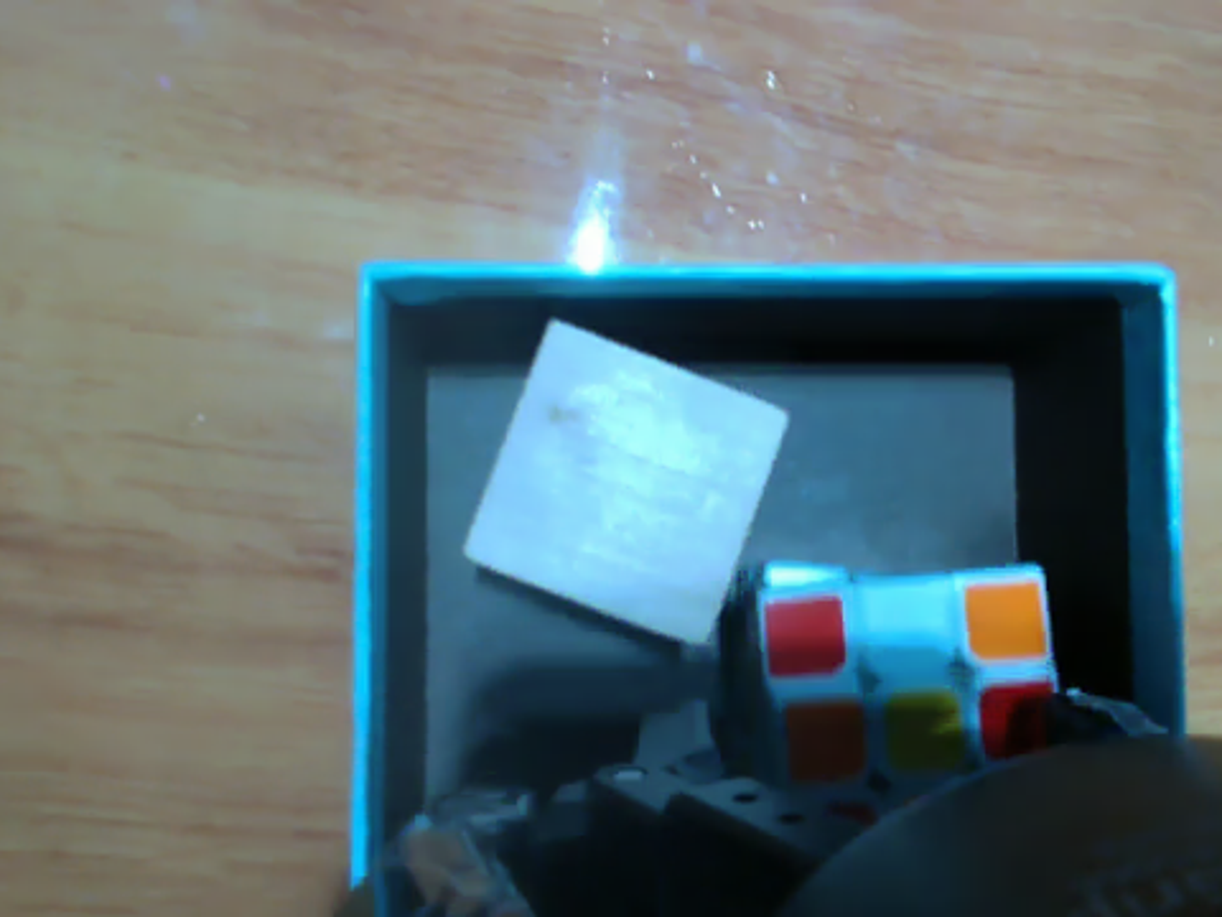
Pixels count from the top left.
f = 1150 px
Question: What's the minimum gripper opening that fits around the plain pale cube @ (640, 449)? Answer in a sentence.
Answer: The plain pale cube @ (640, 449) is roughly 1.8 in across.

